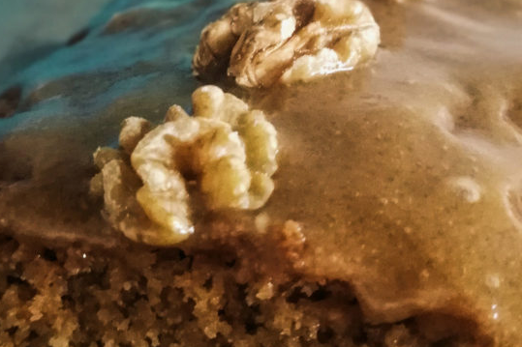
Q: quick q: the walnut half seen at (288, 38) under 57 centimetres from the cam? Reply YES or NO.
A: YES
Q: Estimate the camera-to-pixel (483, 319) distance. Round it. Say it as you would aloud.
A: twenty-one centimetres
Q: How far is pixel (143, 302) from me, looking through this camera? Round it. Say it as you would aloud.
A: twenty-two centimetres
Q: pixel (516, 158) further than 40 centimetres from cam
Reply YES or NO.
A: NO
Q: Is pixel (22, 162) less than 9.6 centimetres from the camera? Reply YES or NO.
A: NO
